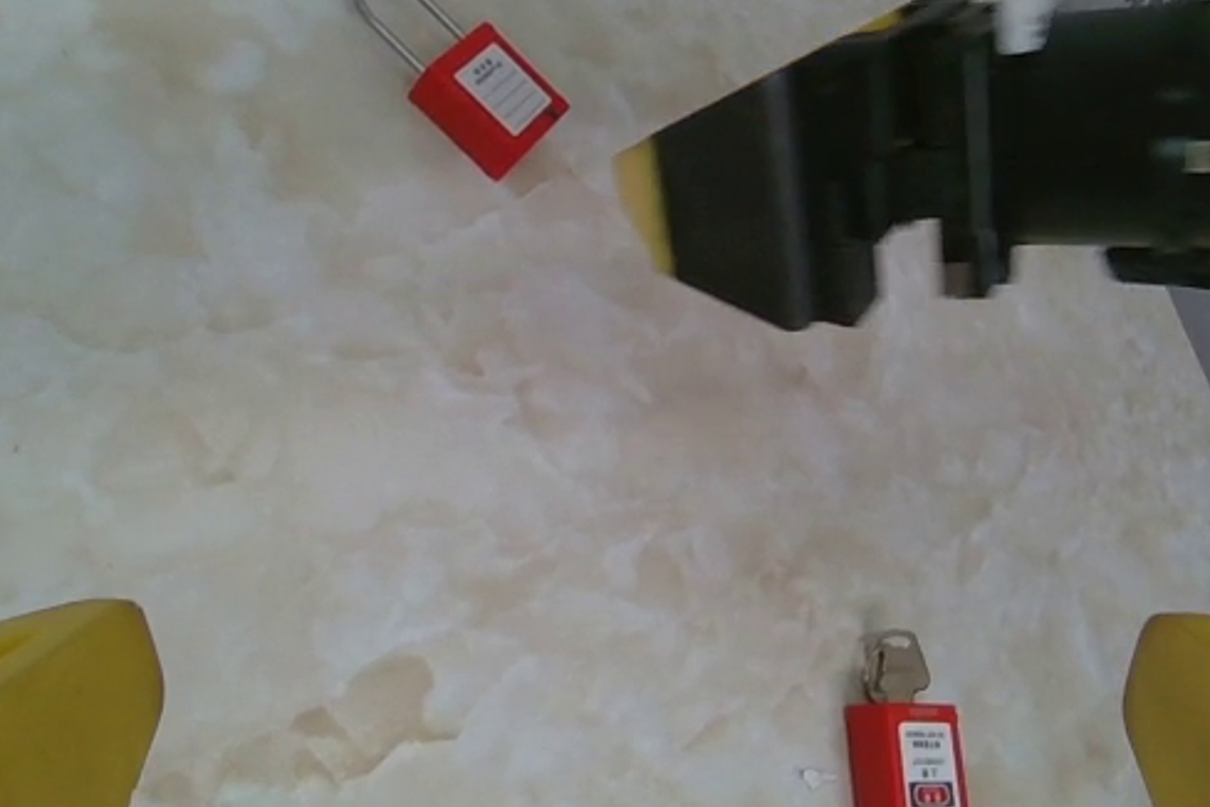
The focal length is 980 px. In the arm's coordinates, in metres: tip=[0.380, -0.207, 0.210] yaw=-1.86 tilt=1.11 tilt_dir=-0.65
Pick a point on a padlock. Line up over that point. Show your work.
Padlock: at (483, 95)
Spot straight below the gripper: (162, 785)
Offset right in the image ~ 0.047 m
Offset up in the image ~ 0.223 m
Image right, in the arm's axes = (cos(yaw), sin(yaw)) = (cos(-1.86), sin(-1.86)) = (-0.285, -0.958)
Image up, in the arm's axes = (-sin(yaw), cos(yaw)) = (0.958, -0.285)
Move = offset right * image right + offset up * image up = 0.047 * (-0.285, -0.958) + 0.223 * (0.958, -0.285) = (0.200, -0.109) m
Goal = tip + move = (0.380, -0.207) + (0.200, -0.109) = (0.580, -0.316) m
Distance to move = sqrt(0.200**2 + (-0.109)**2) = 0.228 m
Lined up to begin with (within 0.02 m)? 0.228 >= 0.02, so no
